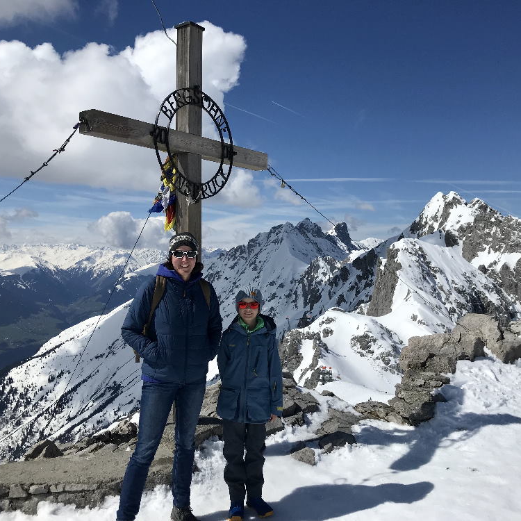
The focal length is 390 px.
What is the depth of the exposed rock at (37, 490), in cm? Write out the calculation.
Opposite edges: (28, 490), (48, 489)
Real span ≈ 30.0 cm
Span in the image = √((48 − 28)² + (490 − 489)²) = 20 px
Distance from the camera = focal length × real span / span in the image = 390 × 30.0 / 20 = 585.0 cm
